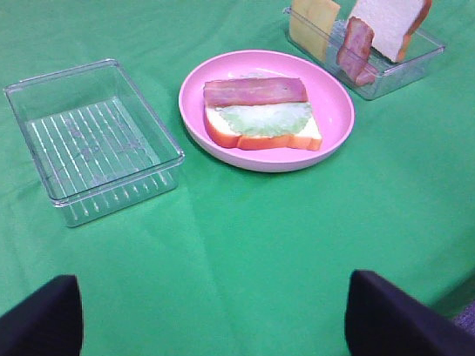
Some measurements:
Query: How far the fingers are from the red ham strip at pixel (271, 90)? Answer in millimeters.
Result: Approximately 445 mm.
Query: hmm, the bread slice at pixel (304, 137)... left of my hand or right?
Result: Right.
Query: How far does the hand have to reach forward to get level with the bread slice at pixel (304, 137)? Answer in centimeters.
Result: Approximately 38.0 cm.
